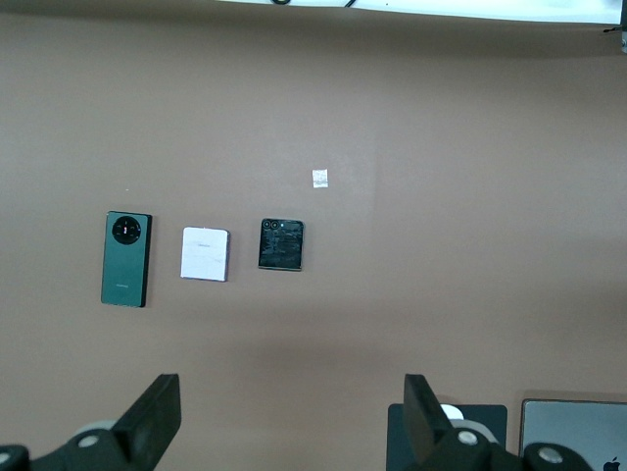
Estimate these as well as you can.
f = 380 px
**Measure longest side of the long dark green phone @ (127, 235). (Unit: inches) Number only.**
6.2

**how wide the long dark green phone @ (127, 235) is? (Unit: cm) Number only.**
7.4

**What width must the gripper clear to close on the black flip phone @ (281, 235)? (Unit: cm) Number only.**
7.1

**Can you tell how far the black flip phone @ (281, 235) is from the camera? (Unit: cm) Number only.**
63.7

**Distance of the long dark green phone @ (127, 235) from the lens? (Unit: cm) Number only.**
63.0

